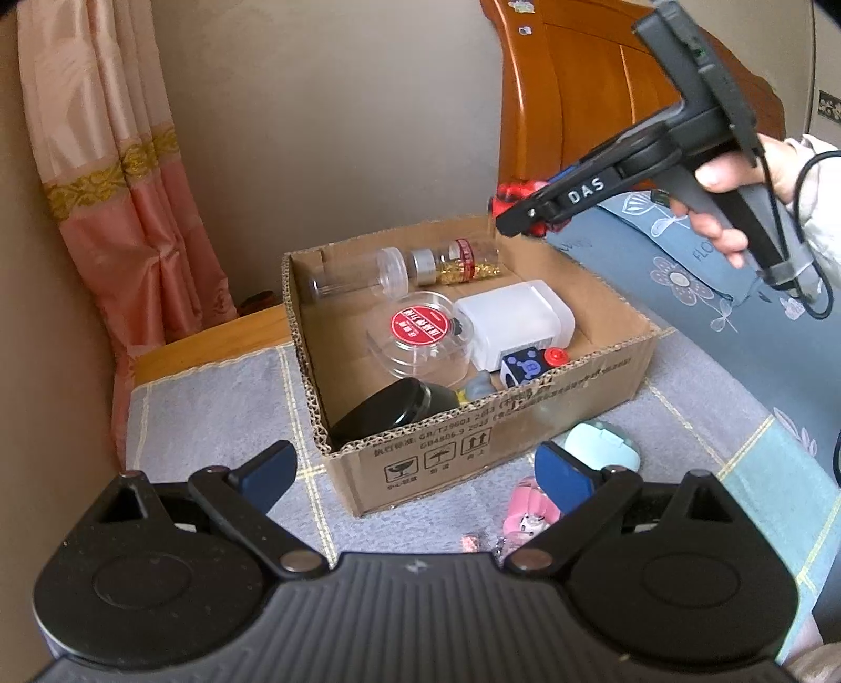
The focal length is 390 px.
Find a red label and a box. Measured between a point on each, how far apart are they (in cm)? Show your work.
Red label: at (417, 336), depth ≈ 28.6 cm
Box: at (604, 373), depth ≈ 24.7 cm
Gap in the image plane ≈ 13.0 cm
Depth gap = 28.6 − 24.7 = 3.9 cm
Distance = √(gap in the image plane² + depth gap²) = √(13.0² + 3.9²) = 13.6 cm
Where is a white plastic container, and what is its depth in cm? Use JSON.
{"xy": [512, 323], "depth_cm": 29.7}
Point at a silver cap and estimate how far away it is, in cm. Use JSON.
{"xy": [424, 267], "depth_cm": 39.2}
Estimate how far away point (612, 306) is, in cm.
29.7
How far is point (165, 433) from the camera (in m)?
0.284
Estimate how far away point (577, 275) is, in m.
0.331
